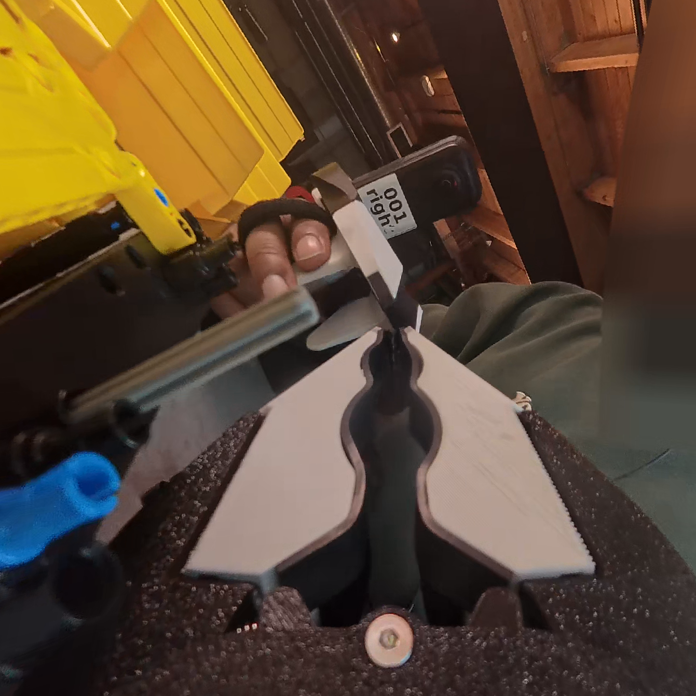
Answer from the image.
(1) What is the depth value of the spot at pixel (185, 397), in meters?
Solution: 0.226 meters, roughly.
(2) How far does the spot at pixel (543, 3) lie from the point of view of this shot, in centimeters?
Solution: Close to 341.5 centimeters.
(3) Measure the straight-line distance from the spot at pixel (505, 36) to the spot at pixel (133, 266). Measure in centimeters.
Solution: About 432.0 centimeters apart.
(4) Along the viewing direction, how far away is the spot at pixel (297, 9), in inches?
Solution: Somewhere near 195.2 inches.
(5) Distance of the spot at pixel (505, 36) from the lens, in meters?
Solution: Roughly 3.391 meters.
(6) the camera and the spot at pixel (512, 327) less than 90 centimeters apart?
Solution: yes
